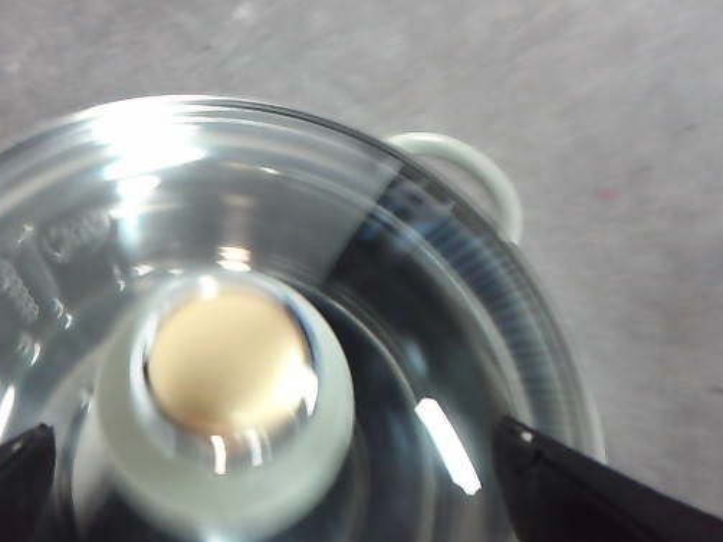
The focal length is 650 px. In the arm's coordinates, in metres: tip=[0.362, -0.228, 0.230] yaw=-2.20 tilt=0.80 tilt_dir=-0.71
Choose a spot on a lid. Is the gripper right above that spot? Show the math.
Lid: at (194, 381)
Where the gripper would land: (263, 481)
Offset right in the image: about -0.018 m
Offset up in the image: about 0.021 m
Image right, in the arm's axes = (cos(yaw), sin(yaw)) = (cos(-2.20), sin(-2.20)) = (-0.589, -0.808)
Image up, in the arm's axes = (-sin(yaw), cos(yaw)) = (0.808, -0.589)
Move = offset right * image right + offset up * image up = -0.018 * (-0.589, -0.808) + 0.021 * (0.808, -0.589) = (0.028, 0.002) m
Goal = tip + move = (0.362, -0.228) + (0.028, 0.002) = (0.390, -0.226) m
Length of the move = sqrt(0.028^2 + 0.002^2) = 0.028 m
Lined up (within 0.02 m)? 0.028 >= 0.02, so no
